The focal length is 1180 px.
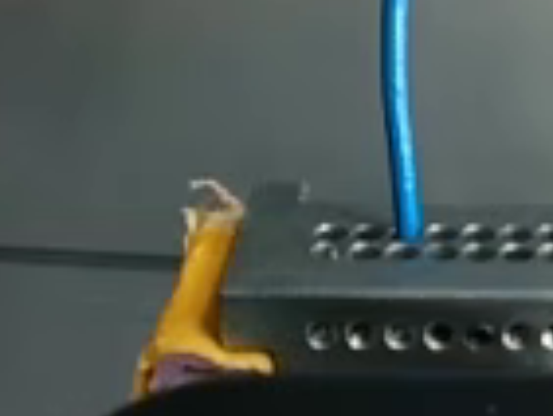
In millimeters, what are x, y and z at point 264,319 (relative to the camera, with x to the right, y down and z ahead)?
(-1, 11, 115)

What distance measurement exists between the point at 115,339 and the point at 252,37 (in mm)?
84

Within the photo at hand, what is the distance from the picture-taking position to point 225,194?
26.8 cm

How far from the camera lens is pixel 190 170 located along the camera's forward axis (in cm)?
28.0

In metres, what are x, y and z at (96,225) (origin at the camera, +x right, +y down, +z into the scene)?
(-0.043, 0.004, 0.293)

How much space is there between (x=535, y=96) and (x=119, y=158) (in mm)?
100

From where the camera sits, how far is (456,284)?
0.11 m

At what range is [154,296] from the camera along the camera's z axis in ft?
0.96

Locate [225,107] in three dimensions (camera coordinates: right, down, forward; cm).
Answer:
(-1.1, -2.3, 27.3)

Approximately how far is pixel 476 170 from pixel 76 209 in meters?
0.10

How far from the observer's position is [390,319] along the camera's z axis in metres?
0.11

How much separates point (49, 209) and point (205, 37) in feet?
0.20

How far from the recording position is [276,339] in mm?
116

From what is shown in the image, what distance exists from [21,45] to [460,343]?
198mm

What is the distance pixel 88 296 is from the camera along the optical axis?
0.978 ft

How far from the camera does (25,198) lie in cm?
29.8

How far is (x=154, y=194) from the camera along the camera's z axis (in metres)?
0.28

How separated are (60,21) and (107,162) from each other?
0.112 feet
